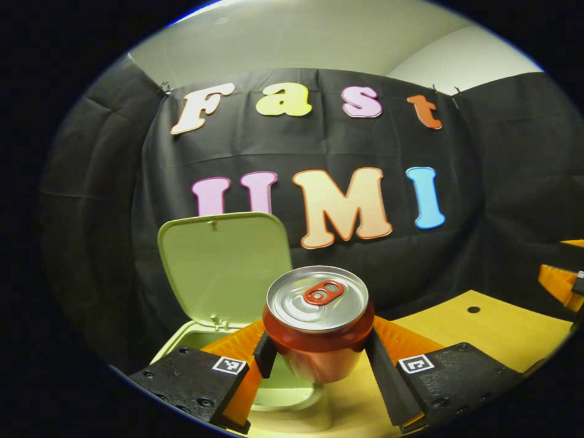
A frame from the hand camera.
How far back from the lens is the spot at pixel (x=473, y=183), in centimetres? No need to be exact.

Its depth is about 56 centimetres.

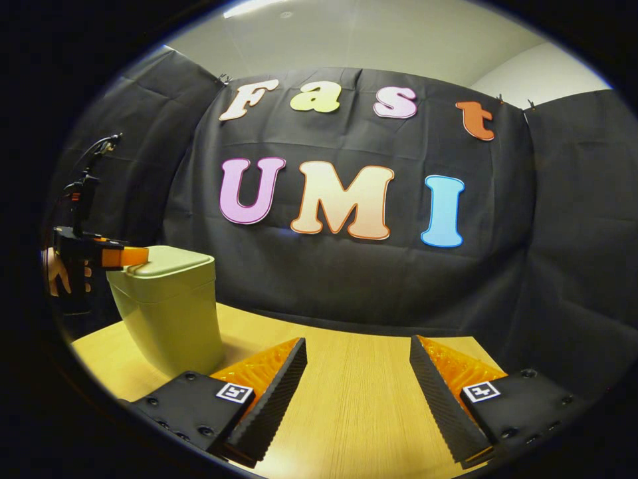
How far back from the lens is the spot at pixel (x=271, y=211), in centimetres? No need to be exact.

Its depth is about 85 centimetres.

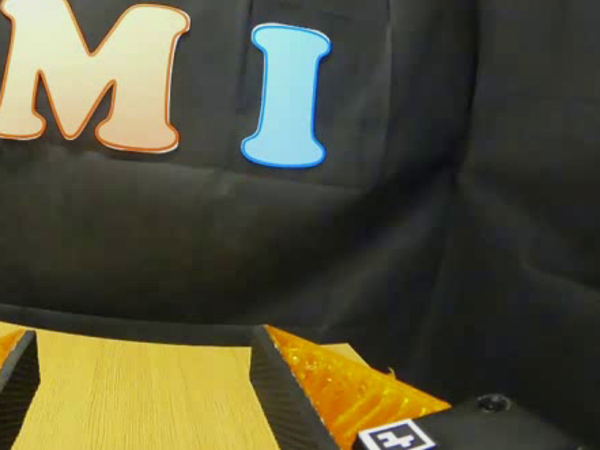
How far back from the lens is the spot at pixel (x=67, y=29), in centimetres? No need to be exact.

Its depth is about 64 centimetres.

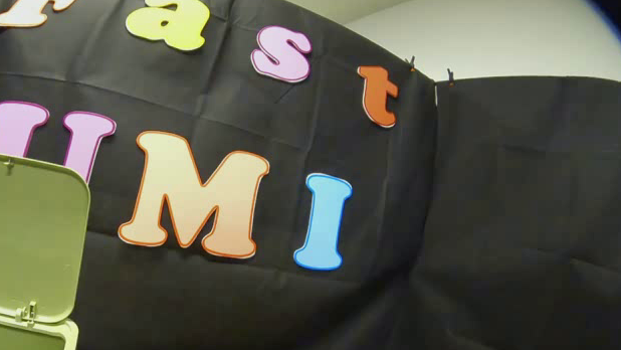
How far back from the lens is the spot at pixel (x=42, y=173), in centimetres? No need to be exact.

Its depth is about 22 centimetres.

